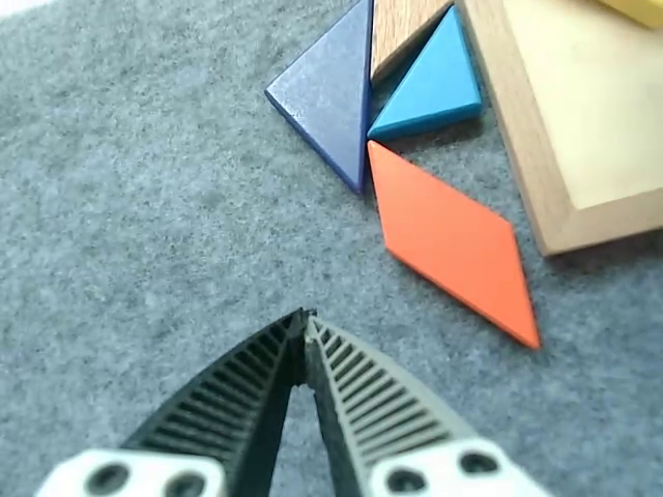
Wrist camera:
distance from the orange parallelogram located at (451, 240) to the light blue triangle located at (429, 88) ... 2 inches
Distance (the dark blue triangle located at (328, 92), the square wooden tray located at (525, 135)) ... 2 inches
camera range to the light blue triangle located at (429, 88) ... 5 inches
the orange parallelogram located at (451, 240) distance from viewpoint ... 5 inches
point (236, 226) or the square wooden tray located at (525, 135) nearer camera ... the square wooden tray located at (525, 135)
